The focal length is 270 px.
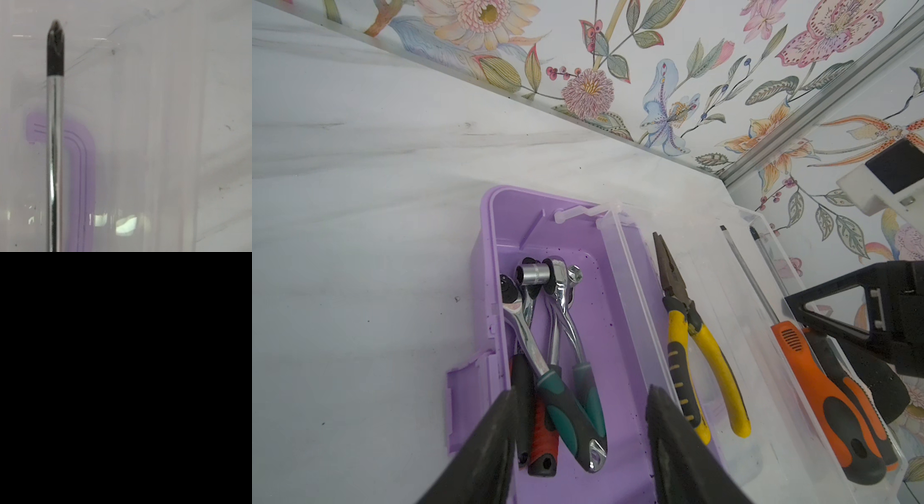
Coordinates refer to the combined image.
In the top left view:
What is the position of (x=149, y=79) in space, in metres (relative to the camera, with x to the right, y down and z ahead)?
(0.015, -0.034, 0.221)

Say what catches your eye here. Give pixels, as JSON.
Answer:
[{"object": "cross-head screwdriver", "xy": [55, 148]}]

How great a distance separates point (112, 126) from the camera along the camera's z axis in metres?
0.215

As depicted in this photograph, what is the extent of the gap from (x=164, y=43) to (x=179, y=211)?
12.3 centimetres

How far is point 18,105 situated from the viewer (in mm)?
195

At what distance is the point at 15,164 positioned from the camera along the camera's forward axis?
0.642 feet

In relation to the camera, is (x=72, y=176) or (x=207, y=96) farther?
(x=207, y=96)

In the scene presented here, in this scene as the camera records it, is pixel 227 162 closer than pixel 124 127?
No

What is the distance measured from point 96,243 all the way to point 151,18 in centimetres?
16.9

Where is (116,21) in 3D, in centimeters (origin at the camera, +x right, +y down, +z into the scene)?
(-0.9, -7.5, 21.3)

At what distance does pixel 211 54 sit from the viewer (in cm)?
23.3

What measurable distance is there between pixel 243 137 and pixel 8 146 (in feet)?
0.597

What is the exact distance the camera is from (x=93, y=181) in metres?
0.212

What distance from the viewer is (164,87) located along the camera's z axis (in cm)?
22.4

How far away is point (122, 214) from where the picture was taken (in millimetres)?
219

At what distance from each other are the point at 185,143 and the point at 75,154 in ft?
0.282

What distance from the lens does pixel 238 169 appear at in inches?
9.51
